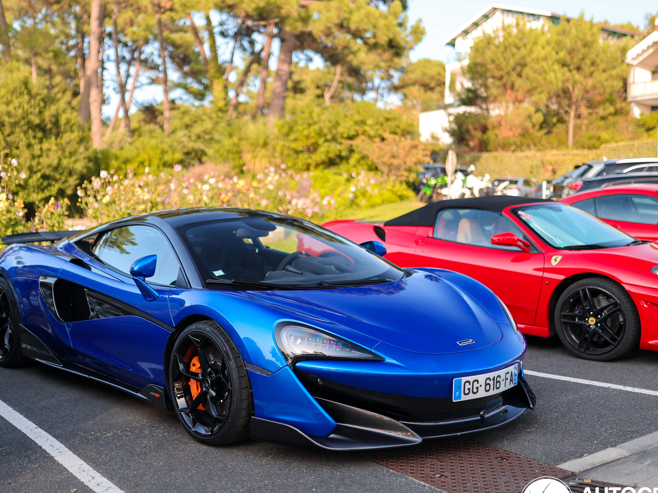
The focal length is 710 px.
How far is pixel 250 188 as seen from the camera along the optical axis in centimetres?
1327

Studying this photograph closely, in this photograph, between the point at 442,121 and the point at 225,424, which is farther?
the point at 442,121

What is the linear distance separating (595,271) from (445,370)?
2730mm

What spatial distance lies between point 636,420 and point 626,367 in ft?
4.59

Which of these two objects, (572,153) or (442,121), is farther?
(442,121)

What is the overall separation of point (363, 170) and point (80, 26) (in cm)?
3073

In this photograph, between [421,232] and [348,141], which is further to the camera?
[348,141]

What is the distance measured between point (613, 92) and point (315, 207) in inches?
1320

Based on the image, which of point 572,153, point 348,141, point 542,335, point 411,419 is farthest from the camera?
point 572,153

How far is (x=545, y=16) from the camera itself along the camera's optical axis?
2108 inches

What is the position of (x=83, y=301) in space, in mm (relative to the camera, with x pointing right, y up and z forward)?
(-1581, -356, 4503)

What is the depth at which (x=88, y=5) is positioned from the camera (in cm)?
4092

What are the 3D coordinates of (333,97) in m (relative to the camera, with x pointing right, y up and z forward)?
(0.32, 12.31, 58.72)

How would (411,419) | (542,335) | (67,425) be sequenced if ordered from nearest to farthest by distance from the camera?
(411,419), (67,425), (542,335)

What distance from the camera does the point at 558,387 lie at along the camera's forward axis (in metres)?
4.78

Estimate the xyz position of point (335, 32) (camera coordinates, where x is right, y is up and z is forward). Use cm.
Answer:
(24, 863, 2865)

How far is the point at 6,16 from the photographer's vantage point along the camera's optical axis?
39359 mm

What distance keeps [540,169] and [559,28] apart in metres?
13.1

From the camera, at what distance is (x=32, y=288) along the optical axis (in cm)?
495

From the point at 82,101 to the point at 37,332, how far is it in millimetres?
38945

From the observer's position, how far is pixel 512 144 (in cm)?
3986

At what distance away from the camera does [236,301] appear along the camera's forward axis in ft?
12.0

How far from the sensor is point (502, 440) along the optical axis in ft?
12.3
